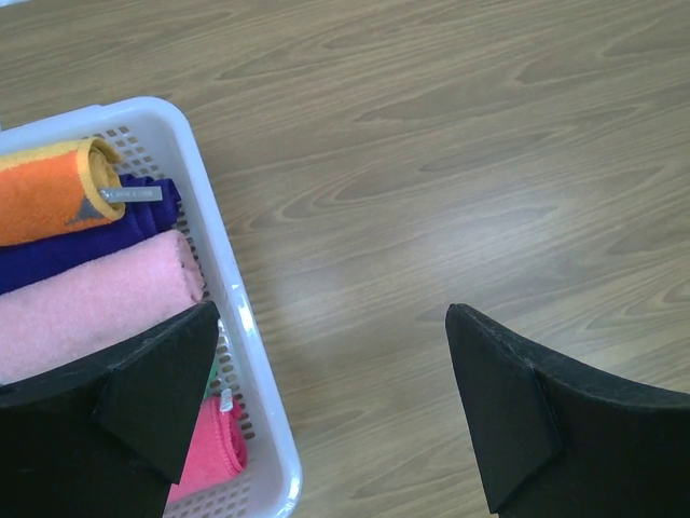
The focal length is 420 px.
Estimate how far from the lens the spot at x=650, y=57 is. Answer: 48.0cm
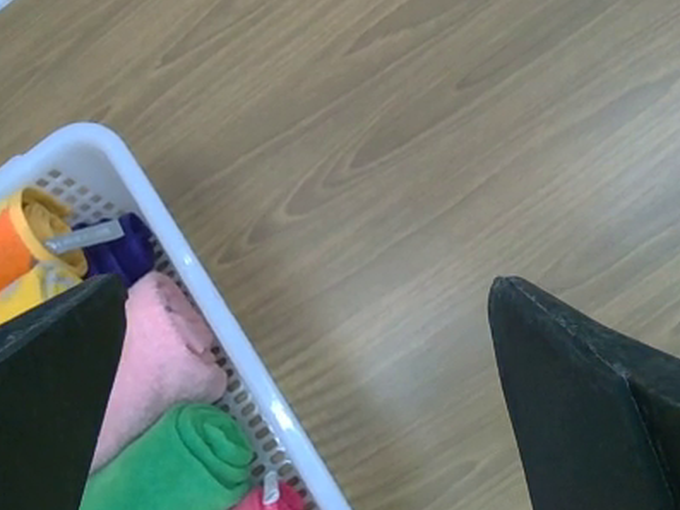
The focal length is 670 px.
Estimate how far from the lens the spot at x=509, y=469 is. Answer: 43.3cm
